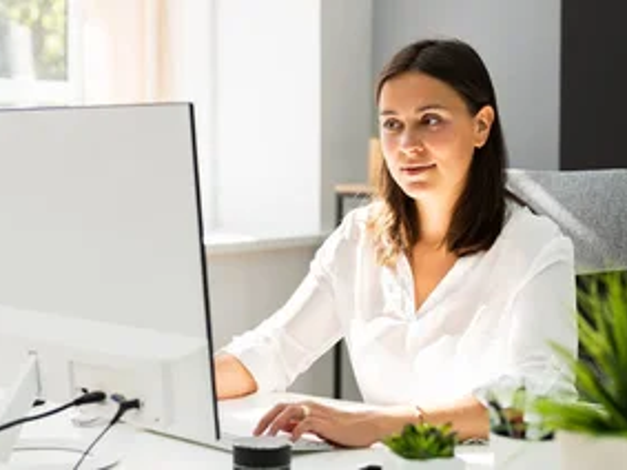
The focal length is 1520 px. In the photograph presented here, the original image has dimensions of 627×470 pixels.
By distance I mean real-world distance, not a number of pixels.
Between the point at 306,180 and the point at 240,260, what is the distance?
14.7 inches

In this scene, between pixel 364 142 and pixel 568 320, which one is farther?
pixel 364 142

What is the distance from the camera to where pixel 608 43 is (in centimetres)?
372

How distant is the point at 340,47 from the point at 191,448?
8.86ft

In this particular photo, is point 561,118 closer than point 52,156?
No

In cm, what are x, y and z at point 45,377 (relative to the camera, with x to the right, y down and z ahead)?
(-33, 17, 185)

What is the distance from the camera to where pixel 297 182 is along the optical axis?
14.8ft

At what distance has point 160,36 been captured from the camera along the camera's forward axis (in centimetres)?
446

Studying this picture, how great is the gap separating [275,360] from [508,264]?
0.41 m

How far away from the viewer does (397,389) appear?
249 centimetres

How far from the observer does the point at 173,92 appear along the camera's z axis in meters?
4.52

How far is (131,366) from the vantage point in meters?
1.72

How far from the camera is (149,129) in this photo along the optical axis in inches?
63.4

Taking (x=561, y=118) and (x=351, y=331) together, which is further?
(x=561, y=118)

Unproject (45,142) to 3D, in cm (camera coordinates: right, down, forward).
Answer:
(-31, -11, 177)

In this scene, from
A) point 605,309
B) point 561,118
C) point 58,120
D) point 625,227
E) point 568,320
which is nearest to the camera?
point 605,309

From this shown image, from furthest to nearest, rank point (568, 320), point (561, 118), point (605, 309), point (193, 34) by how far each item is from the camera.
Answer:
point (193, 34) → point (561, 118) → point (568, 320) → point (605, 309)

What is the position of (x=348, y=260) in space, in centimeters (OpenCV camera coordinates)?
(6, 4, 261)

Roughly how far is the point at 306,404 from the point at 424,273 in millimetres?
569

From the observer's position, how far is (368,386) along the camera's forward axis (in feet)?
8.23

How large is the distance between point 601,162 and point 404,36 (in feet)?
3.28

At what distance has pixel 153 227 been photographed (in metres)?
1.63

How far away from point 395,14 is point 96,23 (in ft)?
2.98
